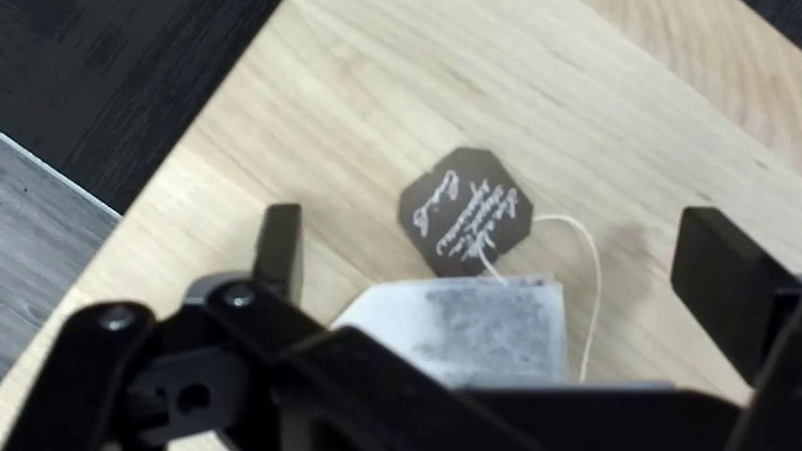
how far away is the teabag seen at <476, 328> from the camera in this shot
Answer in centimetres. The teabag seen at <476, 328> sits about 16.2 centimeters away.
Range to the dark tag seen at <464, 205> in centimetres? It's roughly 16.6 centimeters from the lens.
How wide should I open the fingers to get around the dark tag seen at <464, 205> in centimetres? Just about 2.8 centimeters.
